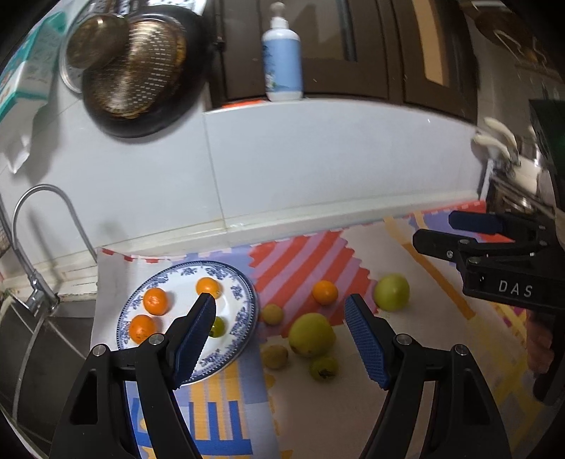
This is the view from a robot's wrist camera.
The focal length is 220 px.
How far does the spot at (249, 242) lie from the point of view of this shot?
(A) 29.4 inches (B) 15.2 inches
Answer: (B) 15.2 inches
distance from camera to the spot at (369, 93)?
(A) 5.1 inches (B) 8.2 inches (C) 21.9 inches (D) 13.4 inches
Answer: (D) 13.4 inches
What's farther from the viewpoint: the spot at (399, 144) or the spot at (323, 106)?
(A) the spot at (323, 106) (B) the spot at (399, 144)
Answer: (B) the spot at (399, 144)
7 inches — is the spot at (442, 282) closer than that to the camera?
(A) Yes (B) No
Answer: (B) No
is the spot at (215, 125) further away than 20 inches from cam
(A) Yes (B) No
Answer: (B) No
Check: the spot at (290, 139) nearer than 25 inches to camera?
(A) Yes (B) No
Answer: (A) Yes
For the log: distance between the spot at (249, 242) and the spot at (290, 139)?
(A) 16.4 inches (B) 7.5 inches
Answer: (B) 7.5 inches
